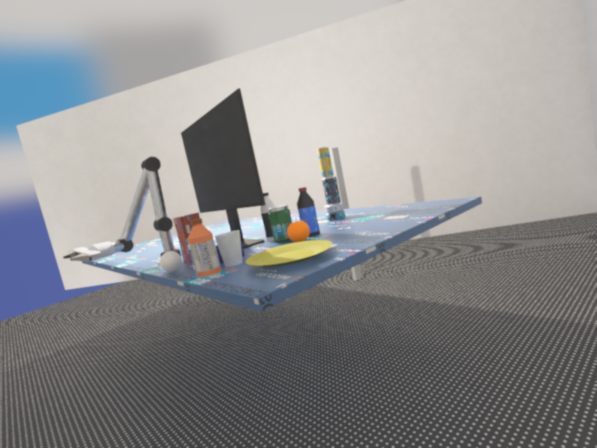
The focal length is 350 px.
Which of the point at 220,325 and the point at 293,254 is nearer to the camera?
the point at 293,254

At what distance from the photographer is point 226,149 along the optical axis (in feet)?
4.037

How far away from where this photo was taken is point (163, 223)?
134.3 centimetres

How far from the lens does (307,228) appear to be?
1.169 m

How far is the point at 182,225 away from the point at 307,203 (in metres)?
0.441

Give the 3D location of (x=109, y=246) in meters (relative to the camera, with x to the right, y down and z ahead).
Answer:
(-0.714, 0.083, 1.308)

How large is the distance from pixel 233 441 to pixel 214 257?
0.818 meters

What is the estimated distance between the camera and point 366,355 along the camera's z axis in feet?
5.691

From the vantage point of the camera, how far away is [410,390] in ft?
4.601

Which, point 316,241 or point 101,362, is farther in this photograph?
point 101,362

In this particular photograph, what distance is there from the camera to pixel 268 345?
2062 mm

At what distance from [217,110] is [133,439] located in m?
1.388

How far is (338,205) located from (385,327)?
0.875 m

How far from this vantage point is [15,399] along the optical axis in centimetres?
203.3

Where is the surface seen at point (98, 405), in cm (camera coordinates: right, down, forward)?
(-102.8, 93.3, 177.8)

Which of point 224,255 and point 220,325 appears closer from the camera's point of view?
point 224,255

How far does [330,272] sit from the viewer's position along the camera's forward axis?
31.65 inches
